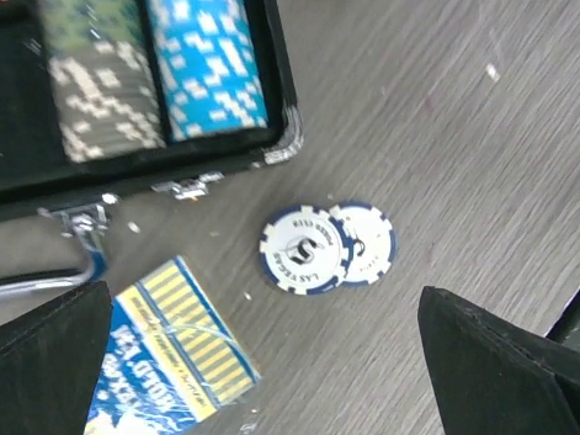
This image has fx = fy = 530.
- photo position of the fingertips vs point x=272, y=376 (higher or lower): higher
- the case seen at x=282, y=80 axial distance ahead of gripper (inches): 4
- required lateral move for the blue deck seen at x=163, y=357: left
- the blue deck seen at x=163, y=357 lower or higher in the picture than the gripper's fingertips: lower
